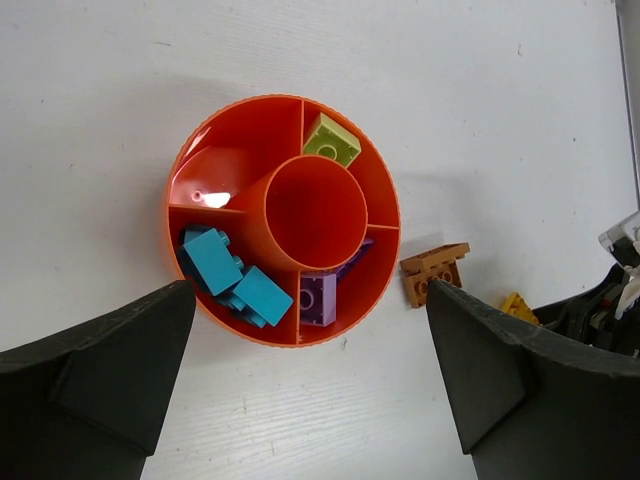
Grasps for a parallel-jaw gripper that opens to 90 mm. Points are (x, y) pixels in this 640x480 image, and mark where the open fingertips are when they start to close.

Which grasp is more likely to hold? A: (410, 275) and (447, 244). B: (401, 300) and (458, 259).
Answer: B

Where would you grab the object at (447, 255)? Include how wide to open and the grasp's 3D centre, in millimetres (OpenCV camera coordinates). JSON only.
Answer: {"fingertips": [[424, 241], [435, 283]], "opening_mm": 43, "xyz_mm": [105, 17, 386]}

